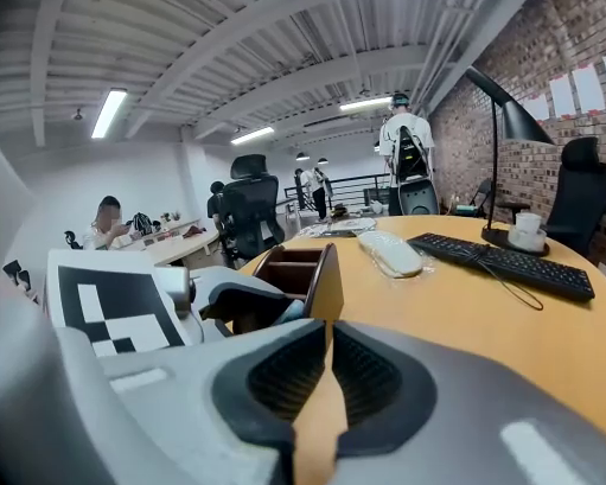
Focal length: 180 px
- Going by depth from the camera, is the surface at [361, 170] the nearer one relative to the surface at [459, 212]? Reply YES or NO.
- NO.
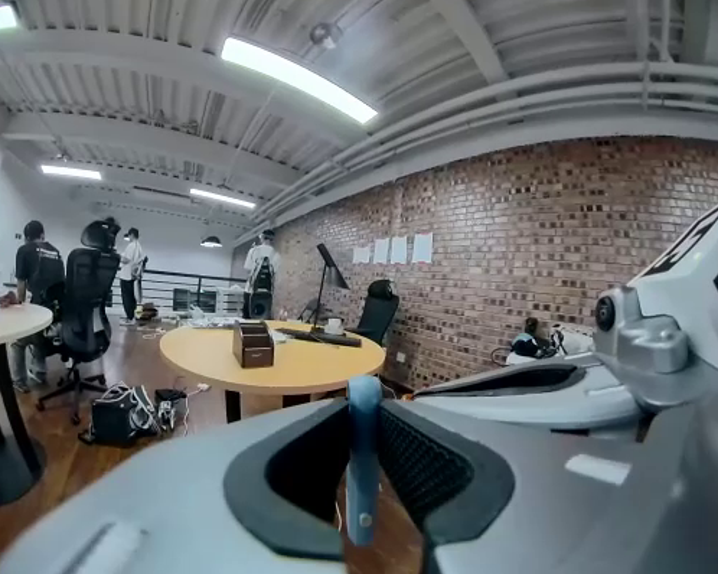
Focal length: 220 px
- Going by depth from the camera, is the surface at [263, 150] the nearer one relative to the surface at [489, 293]? Reply YES or NO.
- NO.
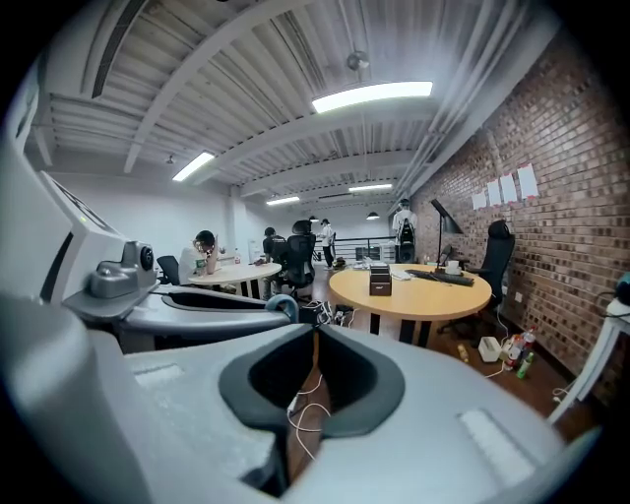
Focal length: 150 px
- Going by depth from the camera, is the surface at [370, 135] the nearer one relative to the surface at [278, 121]? Reply YES or NO.
- NO.
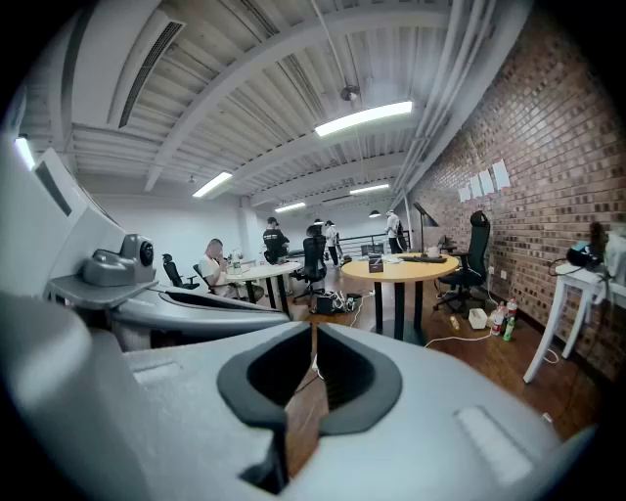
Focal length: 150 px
- Going by depth from the camera, is the surface at [200, 162] the nearer one relative to the surface at [429, 211]? Reply YES or NO.
- YES.
